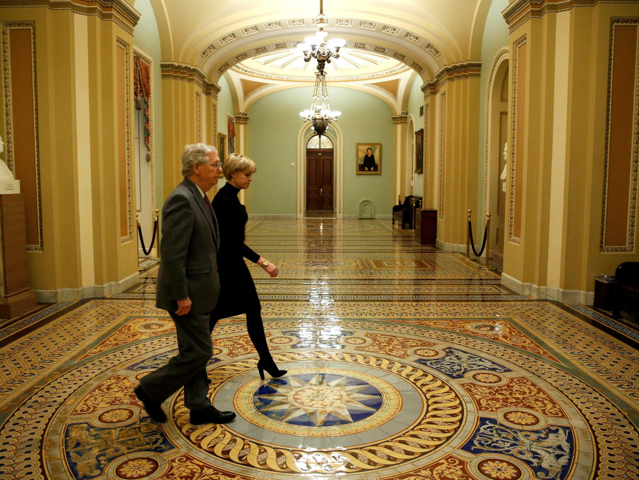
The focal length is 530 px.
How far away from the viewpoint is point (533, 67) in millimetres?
6694

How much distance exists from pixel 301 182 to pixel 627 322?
53.1 ft

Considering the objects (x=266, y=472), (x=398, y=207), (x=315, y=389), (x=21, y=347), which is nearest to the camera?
(x=266, y=472)

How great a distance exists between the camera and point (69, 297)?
659cm

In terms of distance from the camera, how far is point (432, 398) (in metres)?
3.62

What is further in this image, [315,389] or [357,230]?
[357,230]

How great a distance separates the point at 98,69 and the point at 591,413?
21.1ft

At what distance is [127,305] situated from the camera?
6.36 m

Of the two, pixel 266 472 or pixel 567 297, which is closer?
pixel 266 472

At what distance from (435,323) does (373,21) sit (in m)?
8.10

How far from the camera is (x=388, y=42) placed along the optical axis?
12.5 m

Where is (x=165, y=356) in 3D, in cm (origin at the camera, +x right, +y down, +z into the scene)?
(-132, 100, 450)

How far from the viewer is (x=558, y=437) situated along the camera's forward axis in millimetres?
3065

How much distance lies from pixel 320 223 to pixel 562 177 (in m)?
12.4

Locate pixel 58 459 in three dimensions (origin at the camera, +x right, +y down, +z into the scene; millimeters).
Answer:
(-1393, 1168, 2811)

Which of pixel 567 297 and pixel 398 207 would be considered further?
pixel 398 207

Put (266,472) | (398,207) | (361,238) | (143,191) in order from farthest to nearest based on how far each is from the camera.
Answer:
(398,207)
(361,238)
(143,191)
(266,472)

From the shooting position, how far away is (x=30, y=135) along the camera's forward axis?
20.9 ft

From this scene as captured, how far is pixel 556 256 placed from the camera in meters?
6.60

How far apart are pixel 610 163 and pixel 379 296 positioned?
127 inches

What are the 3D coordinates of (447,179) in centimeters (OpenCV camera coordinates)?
(283, -133, 1167)

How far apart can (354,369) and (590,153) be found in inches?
164

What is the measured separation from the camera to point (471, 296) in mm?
6905
